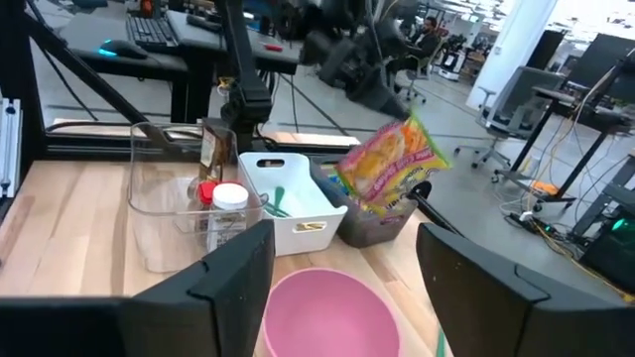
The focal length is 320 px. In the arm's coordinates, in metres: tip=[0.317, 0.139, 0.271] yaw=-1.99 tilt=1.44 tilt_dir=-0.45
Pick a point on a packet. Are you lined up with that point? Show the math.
Packet: at (395, 160)
Where the gripper would land if lowered vertically: below the picture
Error right in the picture ≈ 0.130 m
Error up in the picture ≈ 0.355 m
Picture right, in the arm's axes = (cos(yaw), sin(yaw)) = (cos(-1.99), sin(-1.99)) = (-0.407, -0.913)
Picture up, in the arm's axes = (-sin(yaw), cos(yaw)) = (0.913, -0.407)
Move = error right × picture right + error up × picture up = 0.130 × (-0.407, -0.913) + 0.355 × (0.913, -0.407) = (0.271, -0.263) m
New position = tip + move = (0.317, 0.139) + (0.271, -0.263) = (0.588, -0.124) m
Distance to move = √(0.271² + (-0.263)²) = 0.378 m
Lined up (within 0.02 m)? 0.378 ≥ 0.02, so no
